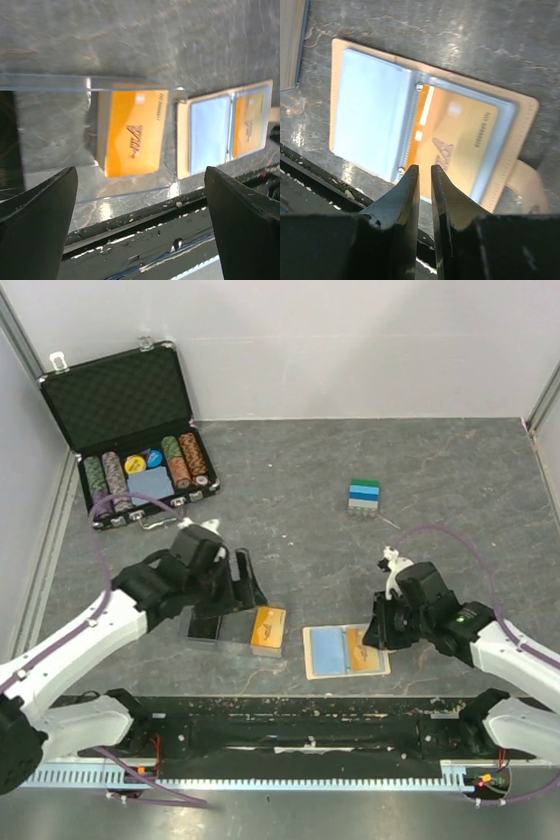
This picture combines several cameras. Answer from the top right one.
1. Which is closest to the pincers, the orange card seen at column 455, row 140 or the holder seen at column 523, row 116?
Nearer: the orange card
